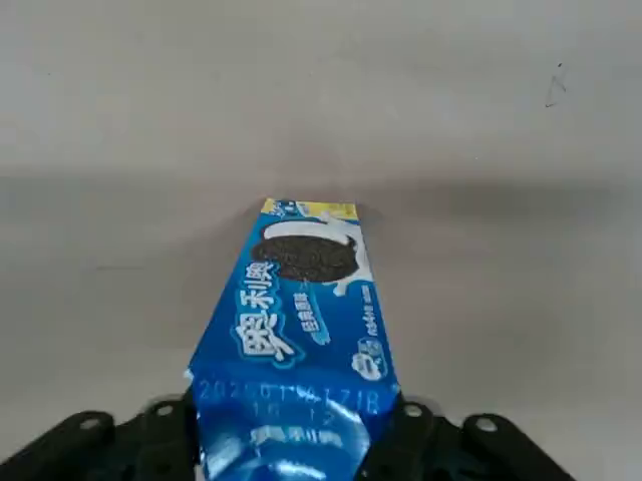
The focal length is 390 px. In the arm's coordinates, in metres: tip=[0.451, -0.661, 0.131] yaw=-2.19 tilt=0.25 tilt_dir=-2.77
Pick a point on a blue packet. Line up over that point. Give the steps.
Blue packet: pixel (295, 386)
Spot straight below the gripper: (275, 269)
Offset right in the image ≈ -0.009 m (measured in the arm's xy plane; from this camera angle, the point appears right of the landing spot)
Offset up in the image ≈ 0.030 m (measured in the arm's xy plane; from this camera angle, the point appears below the landing spot)
Image right, in the arm's axes = (cos(yaw), sin(yaw)) = (cos(-2.19), sin(-2.19)) = (-0.580, -0.814)
Image up, in the arm's axes = (-sin(yaw), cos(yaw)) = (0.814, -0.580)
Move = offset right · image right + offset up · image up = -0.009 · (-0.580, -0.814) + 0.030 · (0.814, -0.580) = (0.030, -0.010) m
New position = tip + move = (0.451, -0.661) + (0.030, -0.010) = (0.481, -0.671) m
Distance to move = √(0.030² + (-0.010)²) = 0.032 m
Already lined up (within 0.02 m)? 0.032 ≥ 0.02, so no
